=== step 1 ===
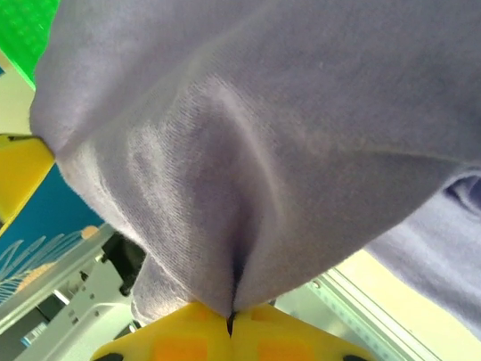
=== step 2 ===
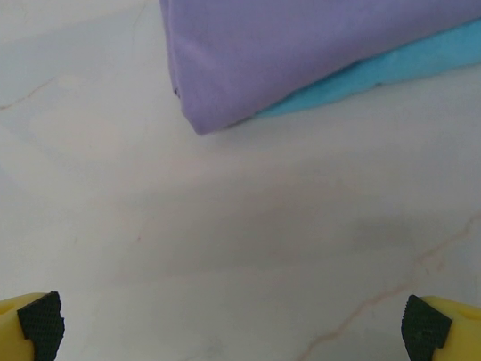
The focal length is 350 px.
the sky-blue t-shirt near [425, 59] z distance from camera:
17.2 cm
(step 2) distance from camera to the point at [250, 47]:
16.9 cm
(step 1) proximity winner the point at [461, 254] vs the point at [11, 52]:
the point at [461, 254]
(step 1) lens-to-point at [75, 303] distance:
36.0 cm
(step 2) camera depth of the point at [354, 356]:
13.3 cm
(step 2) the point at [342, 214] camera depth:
15.9 cm
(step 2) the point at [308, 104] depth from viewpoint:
18.5 cm
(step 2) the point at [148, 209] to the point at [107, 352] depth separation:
3.0 cm
